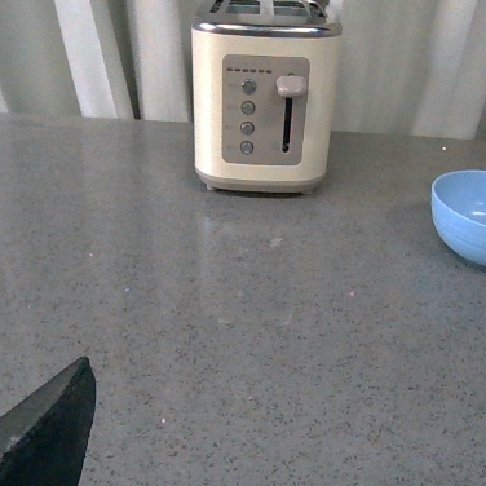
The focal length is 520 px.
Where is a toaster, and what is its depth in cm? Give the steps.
Location: (264, 53)
Edge pixels: (192, 91), (333, 97)
Apparent size = sqrt((333 - 192)^2 + (97 - 91)^2) = 141 px
Actual size ≈ 14.3 cm
Depth = focal length * actual size / apparent size = 520 * 14.3 / 141 = 52.7 cm
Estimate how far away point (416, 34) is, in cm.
71.4
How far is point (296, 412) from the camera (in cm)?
31.9
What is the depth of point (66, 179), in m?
0.616
